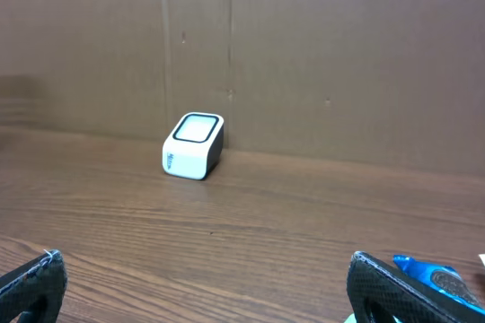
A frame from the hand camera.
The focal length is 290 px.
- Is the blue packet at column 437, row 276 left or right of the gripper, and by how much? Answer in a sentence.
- Taken left-right from the claw, the blue packet at column 437, row 276 is located 21.7cm right.
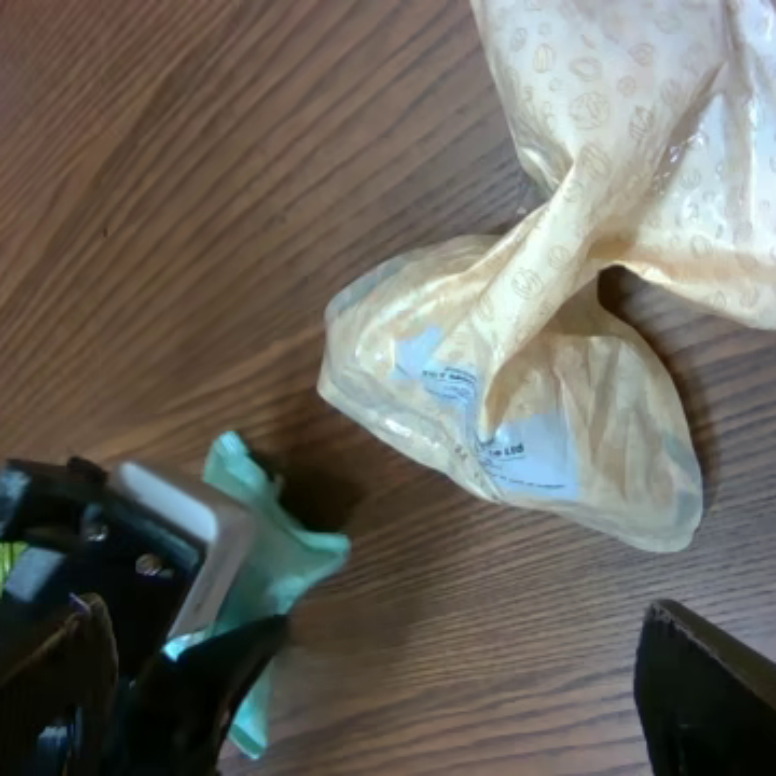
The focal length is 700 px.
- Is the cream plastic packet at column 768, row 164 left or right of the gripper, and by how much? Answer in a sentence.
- Taken left-right from the claw, the cream plastic packet at column 768, row 164 is located 9.3cm right.
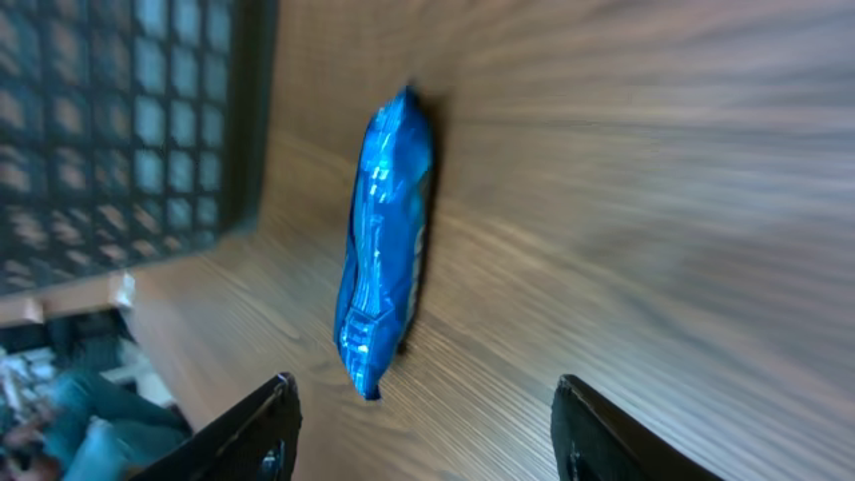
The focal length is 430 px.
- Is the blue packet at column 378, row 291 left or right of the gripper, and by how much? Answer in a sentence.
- Taken left-right from the claw, the blue packet at column 378, row 291 is located 2.8cm left.
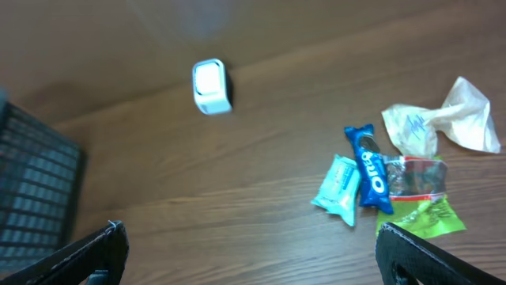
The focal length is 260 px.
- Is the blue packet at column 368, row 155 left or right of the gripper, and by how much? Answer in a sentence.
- Taken left-right from the claw, the blue packet at column 368, row 155 is located 21.9cm right.
